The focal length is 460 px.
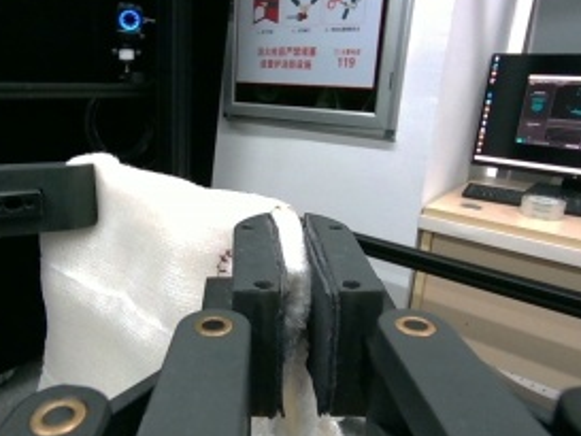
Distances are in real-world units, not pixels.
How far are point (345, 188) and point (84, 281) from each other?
4.254ft

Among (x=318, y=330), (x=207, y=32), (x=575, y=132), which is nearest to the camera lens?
(x=318, y=330)

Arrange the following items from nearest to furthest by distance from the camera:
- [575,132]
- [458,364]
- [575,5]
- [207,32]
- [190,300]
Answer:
[458,364], [190,300], [207,32], [575,132], [575,5]

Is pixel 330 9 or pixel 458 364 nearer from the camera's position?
pixel 458 364

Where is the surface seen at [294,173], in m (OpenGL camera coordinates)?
(0.010, 0.146, -1.528)

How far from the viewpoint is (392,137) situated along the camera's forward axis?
4.329ft

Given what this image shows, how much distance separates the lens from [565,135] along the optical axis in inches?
57.65

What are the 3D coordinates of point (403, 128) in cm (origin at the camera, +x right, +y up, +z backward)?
(30.4, 24.4, -130.0)

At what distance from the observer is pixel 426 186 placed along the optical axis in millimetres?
1318

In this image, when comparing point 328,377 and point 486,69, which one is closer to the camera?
point 328,377

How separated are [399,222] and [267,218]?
1.277m

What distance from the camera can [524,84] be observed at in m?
1.502

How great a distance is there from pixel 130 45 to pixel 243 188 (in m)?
0.605

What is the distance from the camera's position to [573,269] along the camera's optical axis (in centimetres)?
114.9

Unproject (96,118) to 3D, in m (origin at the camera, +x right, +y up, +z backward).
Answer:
(-0.579, 0.299, -1.335)

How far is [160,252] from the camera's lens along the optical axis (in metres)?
0.135

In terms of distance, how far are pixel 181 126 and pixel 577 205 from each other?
1.157 m

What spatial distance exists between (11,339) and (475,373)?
5.480 ft

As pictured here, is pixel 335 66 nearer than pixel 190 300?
No

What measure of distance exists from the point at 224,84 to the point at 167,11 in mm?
363

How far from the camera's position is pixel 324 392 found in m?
0.082

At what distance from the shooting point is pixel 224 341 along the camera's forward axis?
0.066m

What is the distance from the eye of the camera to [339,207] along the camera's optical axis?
4.777 feet
